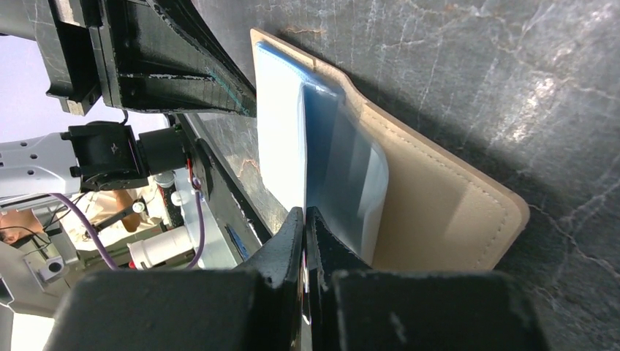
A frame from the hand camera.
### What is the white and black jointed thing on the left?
It is part of a robot arm.

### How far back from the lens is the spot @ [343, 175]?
Maybe 13.6 cm.

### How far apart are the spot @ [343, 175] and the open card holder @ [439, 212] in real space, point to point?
4.7 cm

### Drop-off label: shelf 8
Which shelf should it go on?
Shelf 8

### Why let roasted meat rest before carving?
Resting helps the meat keep its juices when it is cut.

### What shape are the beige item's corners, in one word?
Rounded

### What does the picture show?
A robot gripper is over an open beige holder with stitched edges on a dark, veined surface, with another robot arm on the left.

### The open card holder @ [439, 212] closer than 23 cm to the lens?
yes

